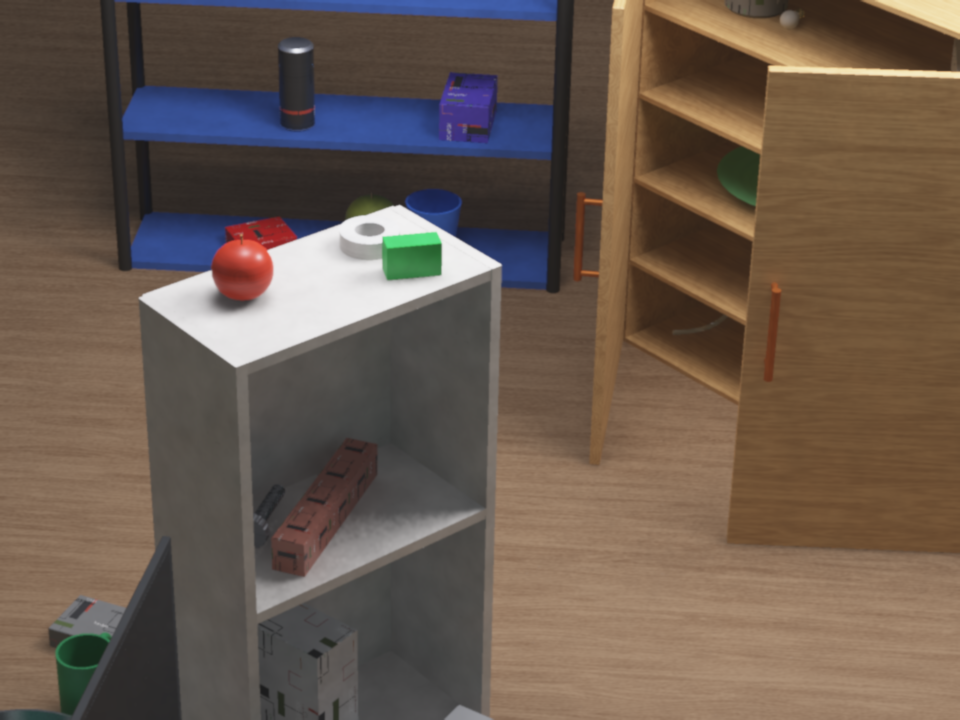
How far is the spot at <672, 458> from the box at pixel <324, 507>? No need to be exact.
About 84 centimetres
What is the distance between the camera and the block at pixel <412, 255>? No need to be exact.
About 231 centimetres
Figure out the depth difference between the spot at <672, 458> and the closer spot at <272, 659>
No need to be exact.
About 62 centimetres
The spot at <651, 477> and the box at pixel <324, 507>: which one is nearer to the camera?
The box at pixel <324, 507>
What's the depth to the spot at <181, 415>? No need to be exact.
About 229 centimetres
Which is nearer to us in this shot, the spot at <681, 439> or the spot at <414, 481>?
The spot at <414, 481>
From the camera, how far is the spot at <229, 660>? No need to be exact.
About 238 centimetres
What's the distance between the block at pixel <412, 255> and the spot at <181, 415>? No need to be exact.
About 28 centimetres
